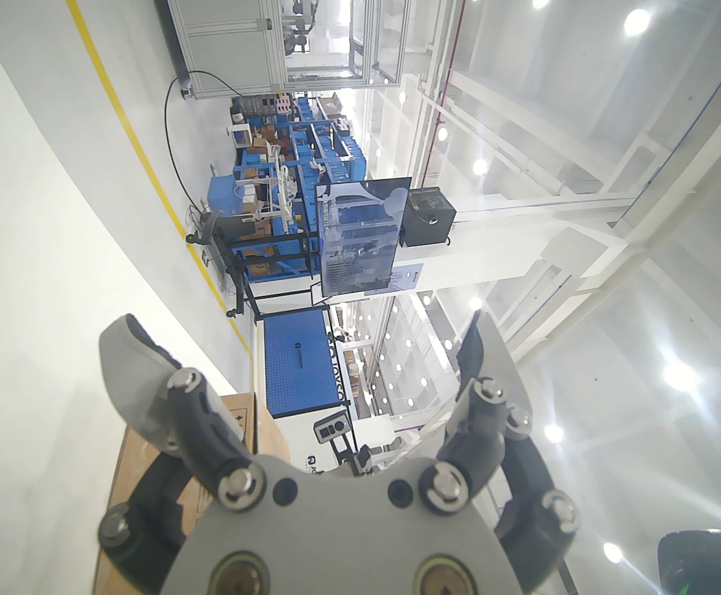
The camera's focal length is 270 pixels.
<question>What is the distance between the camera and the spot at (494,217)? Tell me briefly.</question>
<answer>The spot at (494,217) has a depth from the camera of 386.0 centimetres.</answer>
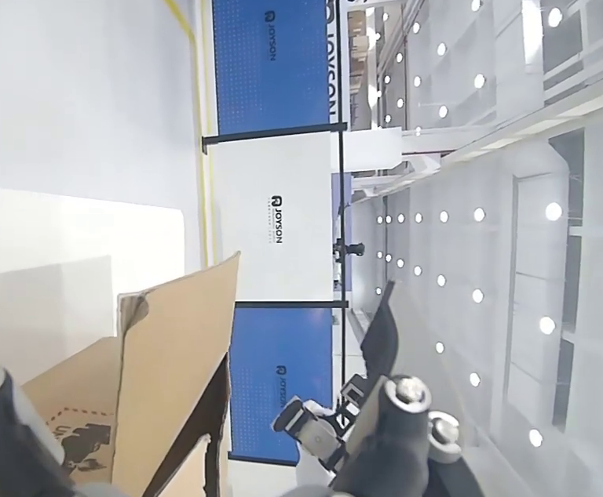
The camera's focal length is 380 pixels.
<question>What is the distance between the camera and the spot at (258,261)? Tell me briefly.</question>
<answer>The spot at (258,261) has a depth from the camera of 316.1 centimetres.</answer>
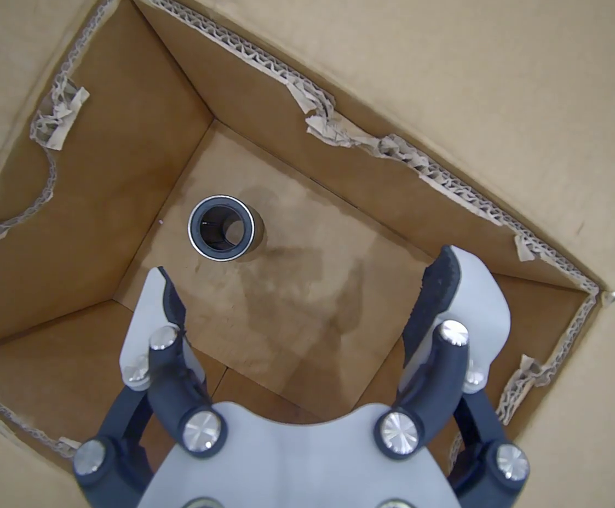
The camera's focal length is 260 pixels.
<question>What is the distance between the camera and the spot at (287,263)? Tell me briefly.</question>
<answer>The spot at (287,263) has a depth from the camera of 27.0 centimetres.</answer>
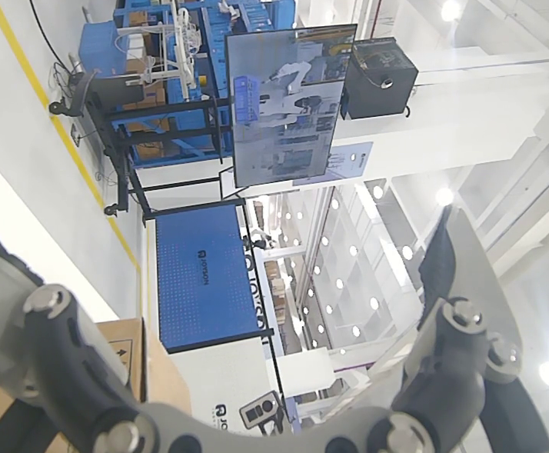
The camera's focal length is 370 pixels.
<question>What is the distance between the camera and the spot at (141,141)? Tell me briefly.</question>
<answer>The spot at (141,141) has a depth from the camera of 274.8 centimetres.</answer>
